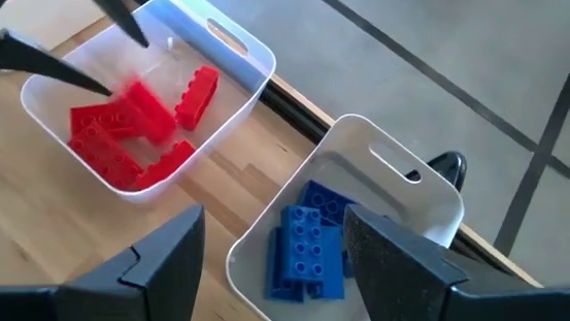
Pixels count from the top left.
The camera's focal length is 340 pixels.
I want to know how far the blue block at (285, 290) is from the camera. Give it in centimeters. About 29.7 cm.
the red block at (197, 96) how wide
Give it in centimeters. Best guess: 2.6 cm.
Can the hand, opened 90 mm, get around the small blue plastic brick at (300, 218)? yep
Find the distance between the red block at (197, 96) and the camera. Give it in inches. Depth: 13.7 in.
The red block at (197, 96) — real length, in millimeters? About 70 mm, I think.
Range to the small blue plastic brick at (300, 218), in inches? 11.9 in.
